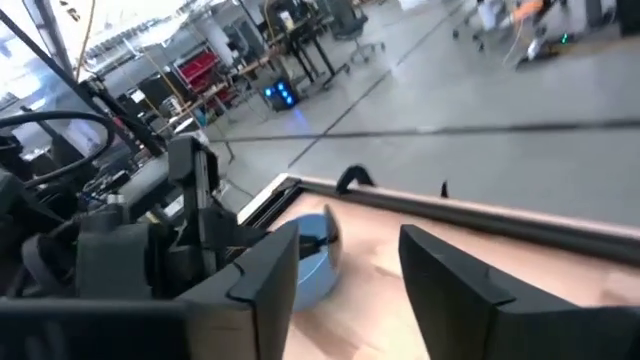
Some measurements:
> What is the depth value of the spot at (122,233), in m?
Maybe 0.171 m.
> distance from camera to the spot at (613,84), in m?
1.794 m, roughly.
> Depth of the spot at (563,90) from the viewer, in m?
I'd estimate 1.990 m.
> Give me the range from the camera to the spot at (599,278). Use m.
Maybe 0.294 m.
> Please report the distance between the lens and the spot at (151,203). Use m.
Around 1.038 m.
